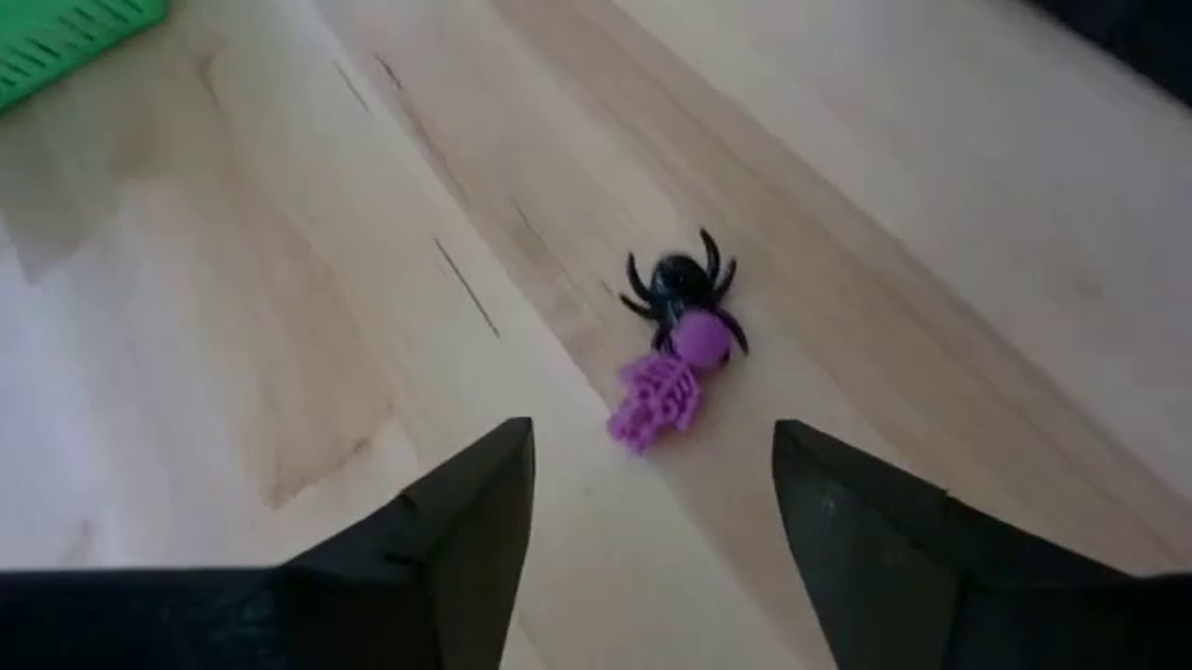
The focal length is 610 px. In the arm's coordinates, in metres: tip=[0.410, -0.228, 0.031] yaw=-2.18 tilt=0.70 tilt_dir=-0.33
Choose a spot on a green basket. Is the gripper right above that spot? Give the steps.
Green basket: at (56, 30)
Where the gripper would land: (677, 465)
Gap right in the picture: about -0.205 m
Gap up in the picture: about 0.150 m
Picture right, in the arm's axes = (cos(yaw), sin(yaw)) = (cos(-2.18), sin(-2.18)) = (-0.572, -0.820)
Picture up, in the arm's axes = (-sin(yaw), cos(yaw)) = (0.820, -0.572)
Move = gap right * picture right + gap up * picture up = -0.205 * (-0.572, -0.820) + 0.150 * (0.820, -0.572) = (0.240, 0.082) m
Goal = tip + move = (0.410, -0.228) + (0.240, 0.082) = (0.650, -0.146) m
Length of the move = sqrt(0.240^2 + 0.082^2) = 0.254 m
Lined up (within 0.02 m)? 0.254 >= 0.02, so no
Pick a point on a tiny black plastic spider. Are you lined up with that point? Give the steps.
Tiny black plastic spider: at (690, 287)
Where the gripper would land: (677, 465)
Gap right in the picture: about 0.005 m
Gap up in the picture: about 0.040 m
Picture right, in the arm's axes = (cos(yaw), sin(yaw)) = (cos(-2.18), sin(-2.18)) = (-0.572, -0.820)
Picture up, in the arm's axes = (-sin(yaw), cos(yaw)) = (0.820, -0.572)
Move = gap right * picture right + gap up * picture up = 0.005 * (-0.572, -0.820) + 0.040 * (0.820, -0.572) = (0.030, -0.027) m
Goal = tip + move = (0.410, -0.228) + (0.030, -0.027) = (0.440, -0.255) m
Length of the move = sqrt(0.030^2 + (-0.027)^2) = 0.040 m
Lined up (within 0.02 m)? 0.040 >= 0.02, so no
